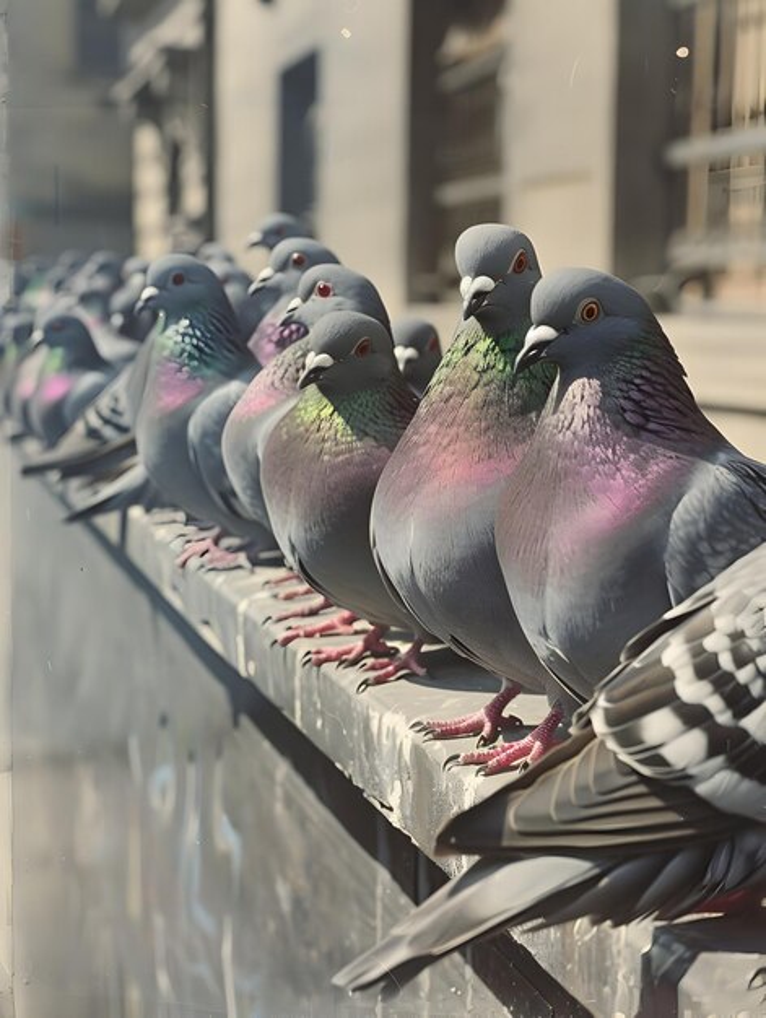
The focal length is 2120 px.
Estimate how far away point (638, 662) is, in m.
0.854
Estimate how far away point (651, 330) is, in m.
0.900
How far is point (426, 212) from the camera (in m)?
1.033
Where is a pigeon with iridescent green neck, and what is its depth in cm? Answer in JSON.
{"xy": [470, 491], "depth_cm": 98.0}
